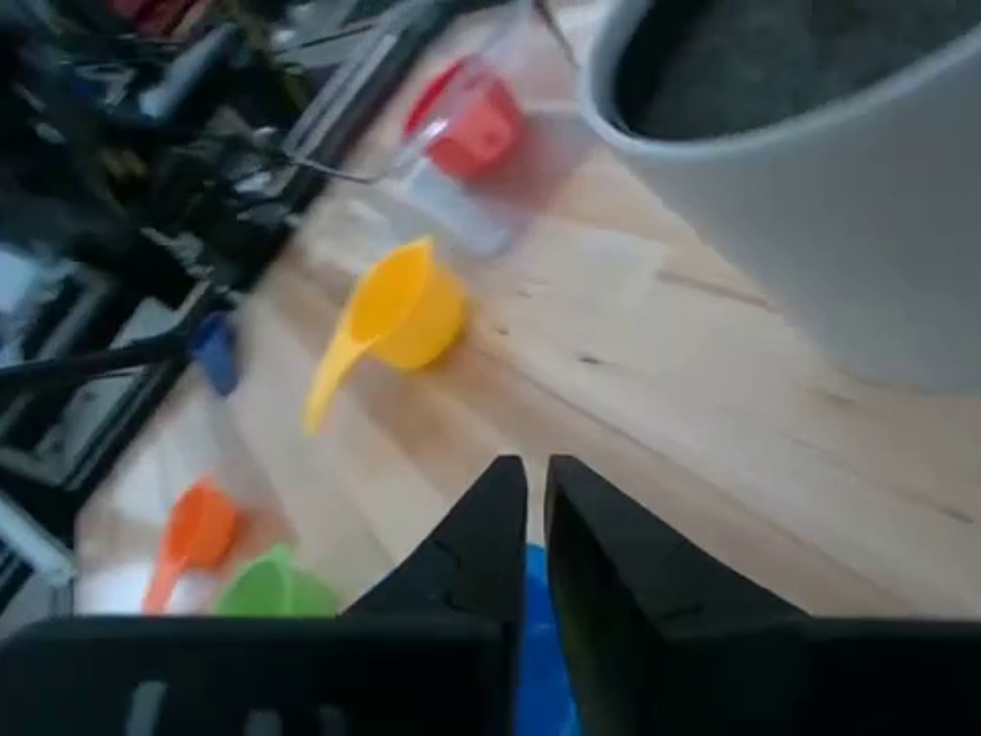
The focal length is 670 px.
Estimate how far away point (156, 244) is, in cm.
105.4
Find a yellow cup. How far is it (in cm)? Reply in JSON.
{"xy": [405, 313], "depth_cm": 39.8}
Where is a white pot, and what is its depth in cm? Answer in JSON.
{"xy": [912, 207], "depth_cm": 14.9}
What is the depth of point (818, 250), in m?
0.170
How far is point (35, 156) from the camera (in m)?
0.366
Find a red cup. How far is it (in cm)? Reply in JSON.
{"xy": [473, 146], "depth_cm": 49.8}
